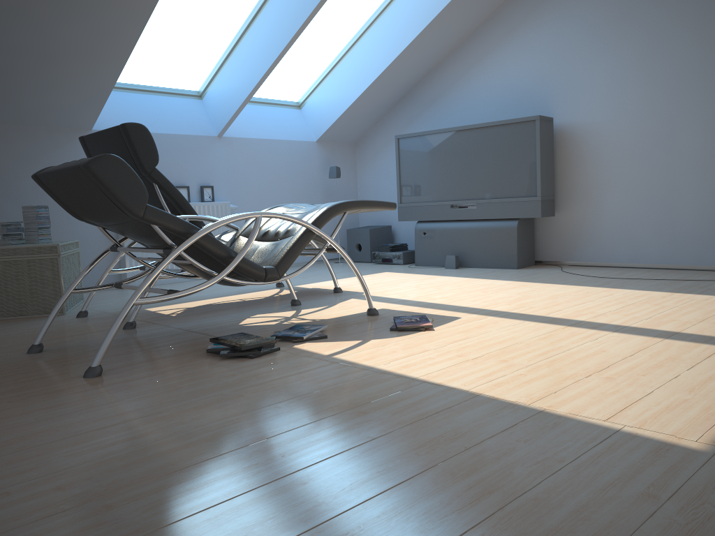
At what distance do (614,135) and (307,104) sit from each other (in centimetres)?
366

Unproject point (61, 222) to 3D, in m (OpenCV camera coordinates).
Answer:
(-2.66, -0.41, 5.57)

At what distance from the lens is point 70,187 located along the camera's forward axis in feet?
9.58

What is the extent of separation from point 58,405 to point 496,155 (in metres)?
4.83

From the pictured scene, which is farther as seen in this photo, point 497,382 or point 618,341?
point 618,341

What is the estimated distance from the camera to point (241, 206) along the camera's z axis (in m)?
6.89

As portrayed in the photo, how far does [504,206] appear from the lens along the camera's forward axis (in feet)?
19.9

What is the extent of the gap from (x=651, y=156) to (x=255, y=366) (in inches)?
171

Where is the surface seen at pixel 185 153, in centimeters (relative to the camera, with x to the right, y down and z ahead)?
(-178, -119, 639)

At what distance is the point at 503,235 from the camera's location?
6.08 m

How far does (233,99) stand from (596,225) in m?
3.81

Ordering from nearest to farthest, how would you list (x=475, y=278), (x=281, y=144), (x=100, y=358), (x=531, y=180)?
(x=100, y=358) < (x=475, y=278) < (x=531, y=180) < (x=281, y=144)

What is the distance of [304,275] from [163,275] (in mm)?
2586

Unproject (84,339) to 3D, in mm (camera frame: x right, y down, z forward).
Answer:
(-1539, 403, 3486)

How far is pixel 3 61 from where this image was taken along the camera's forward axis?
4589 mm

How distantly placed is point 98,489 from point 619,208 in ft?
17.4

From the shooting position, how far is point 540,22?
6.08 m

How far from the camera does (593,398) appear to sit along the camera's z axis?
205cm

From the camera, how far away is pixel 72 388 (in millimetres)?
2477

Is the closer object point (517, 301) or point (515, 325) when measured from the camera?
point (515, 325)

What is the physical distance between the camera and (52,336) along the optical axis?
362 cm

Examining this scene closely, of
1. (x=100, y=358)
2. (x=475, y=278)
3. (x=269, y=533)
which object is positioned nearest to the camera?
(x=269, y=533)

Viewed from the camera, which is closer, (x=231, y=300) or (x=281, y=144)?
(x=231, y=300)
